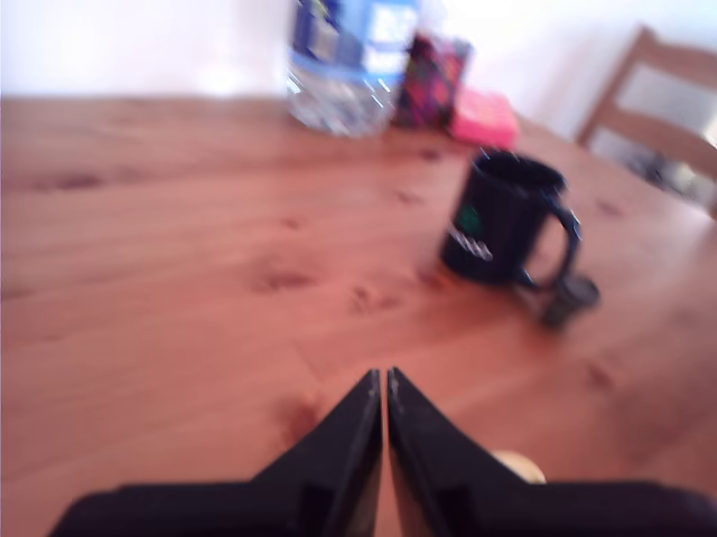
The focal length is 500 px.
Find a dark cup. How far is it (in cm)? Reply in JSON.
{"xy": [511, 192], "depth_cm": 39.6}
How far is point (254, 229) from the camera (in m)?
0.45
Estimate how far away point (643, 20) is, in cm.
99.6
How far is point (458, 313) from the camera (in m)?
0.41
